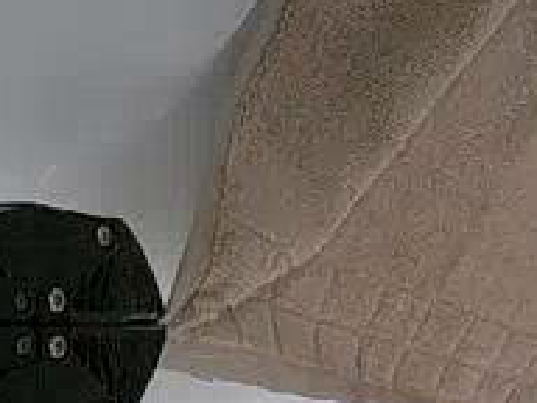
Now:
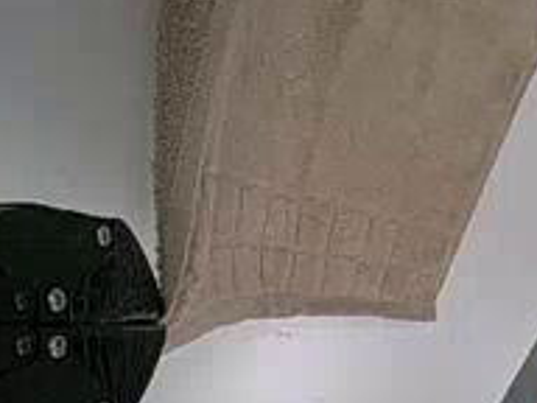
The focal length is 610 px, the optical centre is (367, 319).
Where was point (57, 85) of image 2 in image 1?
[157, 204]
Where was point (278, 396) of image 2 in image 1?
out of view
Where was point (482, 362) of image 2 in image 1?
out of view
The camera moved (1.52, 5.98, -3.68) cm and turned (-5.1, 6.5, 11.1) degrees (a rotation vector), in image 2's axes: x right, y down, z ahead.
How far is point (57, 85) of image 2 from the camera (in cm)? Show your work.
In image 1: (157, 204)
Lens distortion: small
Without the rotation = (157, 204) rotated by (5.1, -6.5, -11.1) degrees = (46, 193)
Disparity in y = 193 - 85 = 108 px
Pixels from centre = 193 - 319 = -126 px
Depth = (focal length · move down - pixels from centre · move ahead) / disparity = (610 · 5.98 - (-126) · (-3.68)) / 108 = (3647.8 - 463.68) / 108 = 3184.12 / 108 = 29.5 cm
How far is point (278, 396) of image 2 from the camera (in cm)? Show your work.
In image 1: out of view, so can't triangulate
Estimated depth ≈ 43.1 cm
